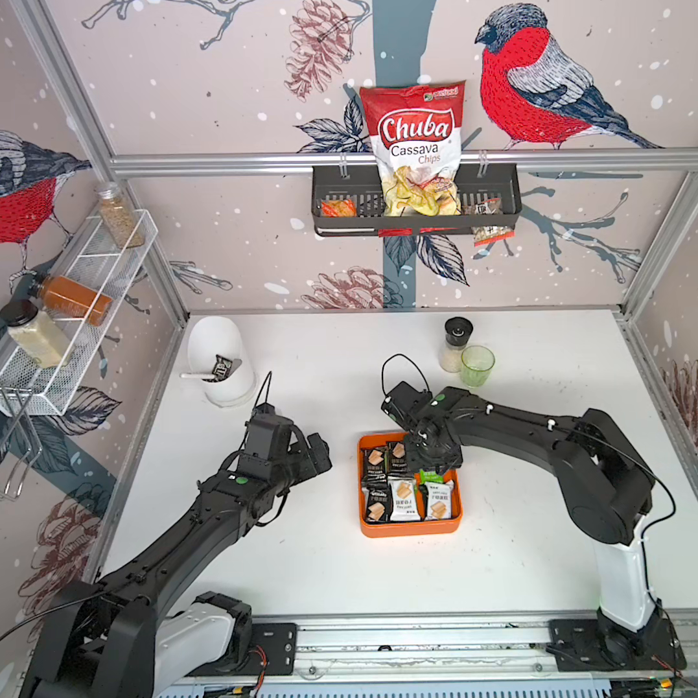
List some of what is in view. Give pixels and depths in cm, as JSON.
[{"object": "green translucent cup", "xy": [477, 362], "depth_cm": 107.3}, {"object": "white rounded container", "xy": [216, 353], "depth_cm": 105.9}, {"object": "black cap spice shaker", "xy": [459, 331], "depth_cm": 103.1}]
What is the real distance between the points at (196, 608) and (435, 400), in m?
0.432
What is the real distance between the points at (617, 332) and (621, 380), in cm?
16.2
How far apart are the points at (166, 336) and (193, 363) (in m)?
0.309
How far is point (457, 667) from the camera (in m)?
0.737
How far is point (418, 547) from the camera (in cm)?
85.1
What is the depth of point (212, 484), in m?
0.617
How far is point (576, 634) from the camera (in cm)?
75.0
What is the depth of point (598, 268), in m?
1.204
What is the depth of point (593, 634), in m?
0.749
